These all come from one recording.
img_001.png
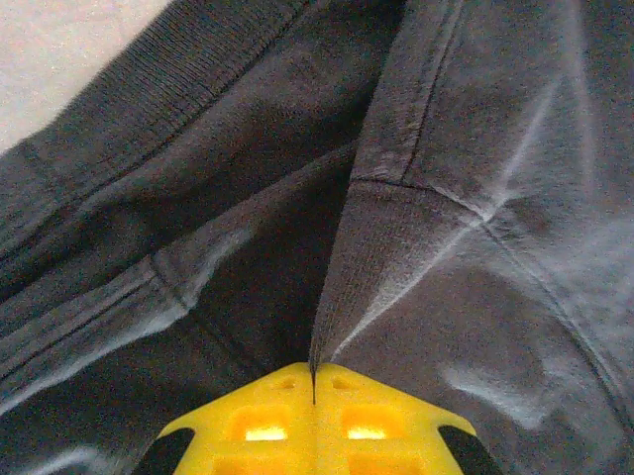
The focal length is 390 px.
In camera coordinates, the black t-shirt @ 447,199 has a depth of 11 cm.
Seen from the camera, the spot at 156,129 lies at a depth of 10 cm.
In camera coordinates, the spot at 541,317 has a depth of 13 cm.
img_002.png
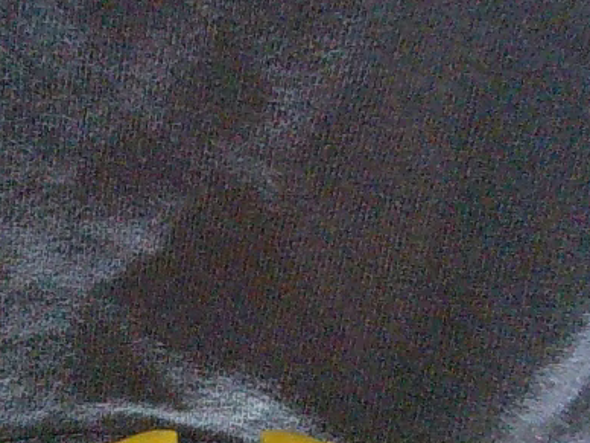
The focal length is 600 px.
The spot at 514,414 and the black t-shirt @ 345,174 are 4 cm apart.
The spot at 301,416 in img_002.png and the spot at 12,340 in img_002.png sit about 5 cm from each other.
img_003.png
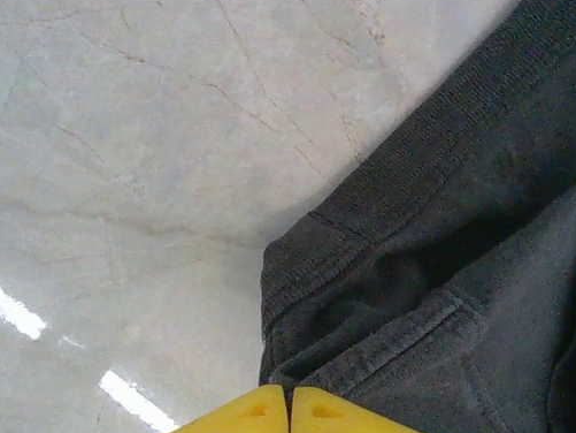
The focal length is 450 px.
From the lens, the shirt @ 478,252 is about 17 cm away.
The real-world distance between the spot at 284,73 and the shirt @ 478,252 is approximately 10 cm.
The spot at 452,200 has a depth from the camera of 16 cm.
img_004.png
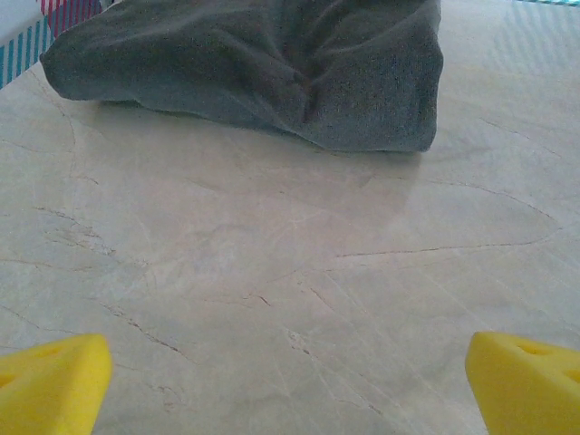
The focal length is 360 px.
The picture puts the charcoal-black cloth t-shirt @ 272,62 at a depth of 19 cm.
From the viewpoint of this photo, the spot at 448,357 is 14 cm away.
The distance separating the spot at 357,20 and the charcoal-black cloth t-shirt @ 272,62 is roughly 6 cm.
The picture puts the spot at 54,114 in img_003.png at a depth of 13 cm.
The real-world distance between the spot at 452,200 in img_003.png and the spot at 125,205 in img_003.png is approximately 11 cm.
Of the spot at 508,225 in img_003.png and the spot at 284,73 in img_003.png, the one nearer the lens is the spot at 284,73 in img_003.png.
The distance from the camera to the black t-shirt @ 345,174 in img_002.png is 9 cm.
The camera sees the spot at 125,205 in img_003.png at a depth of 14 cm.
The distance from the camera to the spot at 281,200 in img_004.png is 19 cm.
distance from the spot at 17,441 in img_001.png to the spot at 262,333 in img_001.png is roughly 7 cm
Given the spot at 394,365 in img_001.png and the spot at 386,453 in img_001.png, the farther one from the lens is the spot at 394,365 in img_001.png.
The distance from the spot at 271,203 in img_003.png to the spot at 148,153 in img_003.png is 4 cm.
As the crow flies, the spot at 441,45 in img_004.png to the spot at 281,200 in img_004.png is 21 cm.
